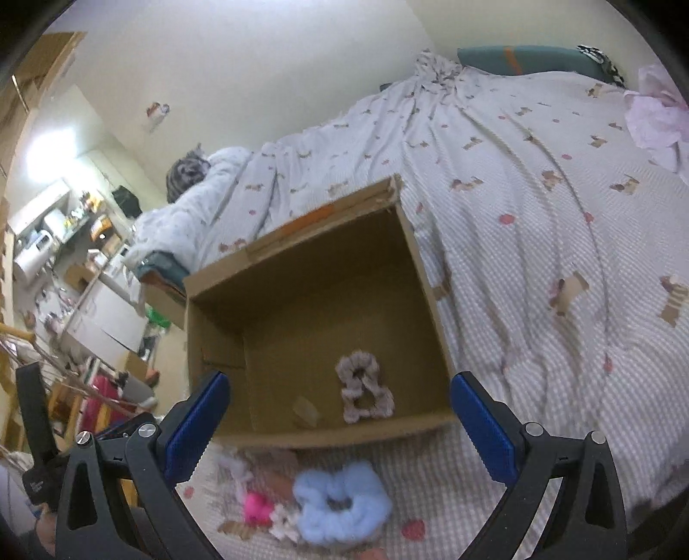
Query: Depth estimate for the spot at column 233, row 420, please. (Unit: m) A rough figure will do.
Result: 0.31 meters.
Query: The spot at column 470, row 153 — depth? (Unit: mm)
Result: 466 millimeters.
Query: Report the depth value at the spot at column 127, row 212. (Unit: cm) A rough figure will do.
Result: 233 centimeters.
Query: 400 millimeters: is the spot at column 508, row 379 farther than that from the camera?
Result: No.
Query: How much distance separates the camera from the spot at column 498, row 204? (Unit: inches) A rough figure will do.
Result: 13 inches.
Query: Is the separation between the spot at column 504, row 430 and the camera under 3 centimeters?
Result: No.
